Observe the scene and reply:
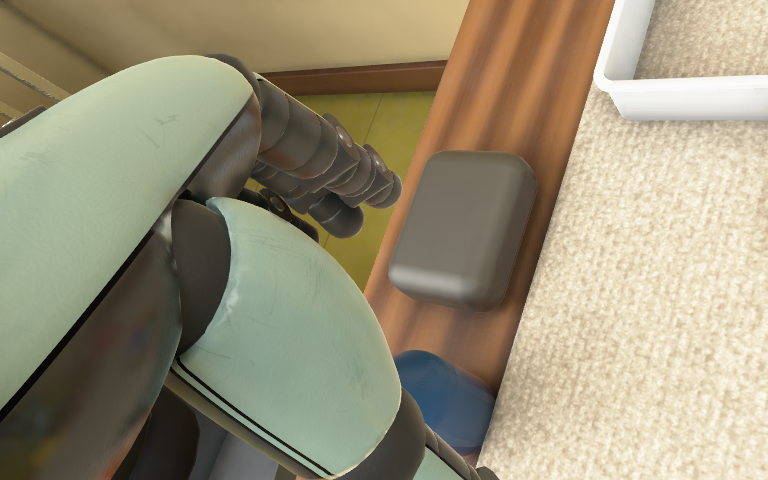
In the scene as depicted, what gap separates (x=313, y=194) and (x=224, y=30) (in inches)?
68.68

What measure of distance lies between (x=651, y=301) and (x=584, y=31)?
246mm

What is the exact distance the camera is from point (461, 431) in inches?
16.74

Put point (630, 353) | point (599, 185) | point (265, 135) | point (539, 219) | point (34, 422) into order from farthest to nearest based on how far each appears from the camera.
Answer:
point (539, 219) > point (599, 185) > point (630, 353) > point (265, 135) > point (34, 422)

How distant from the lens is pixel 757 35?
0.446m

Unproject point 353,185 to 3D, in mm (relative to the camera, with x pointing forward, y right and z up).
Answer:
(190, -9, 15)

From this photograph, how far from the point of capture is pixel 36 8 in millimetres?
2120

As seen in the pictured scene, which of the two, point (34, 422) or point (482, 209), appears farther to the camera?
point (482, 209)

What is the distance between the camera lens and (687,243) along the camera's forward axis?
16.46 inches

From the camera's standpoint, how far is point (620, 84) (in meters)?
0.437

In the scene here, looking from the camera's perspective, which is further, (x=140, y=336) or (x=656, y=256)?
(x=656, y=256)

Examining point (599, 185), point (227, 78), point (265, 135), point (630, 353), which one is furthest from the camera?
point (599, 185)

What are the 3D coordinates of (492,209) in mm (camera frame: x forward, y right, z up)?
(470, 76, 21)

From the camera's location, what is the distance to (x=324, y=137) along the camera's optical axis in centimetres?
16.6

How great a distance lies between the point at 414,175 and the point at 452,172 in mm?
94

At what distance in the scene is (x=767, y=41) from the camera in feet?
1.445

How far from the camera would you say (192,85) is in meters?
0.110

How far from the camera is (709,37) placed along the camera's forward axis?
0.466m

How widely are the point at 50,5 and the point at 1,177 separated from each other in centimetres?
232.6

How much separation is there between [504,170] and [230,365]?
1.339ft

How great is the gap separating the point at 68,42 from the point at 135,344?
101.07 inches

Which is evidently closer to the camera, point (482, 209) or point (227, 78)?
point (227, 78)

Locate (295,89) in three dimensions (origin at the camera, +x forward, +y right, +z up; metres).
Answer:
(1.975, -0.260, 0.442)
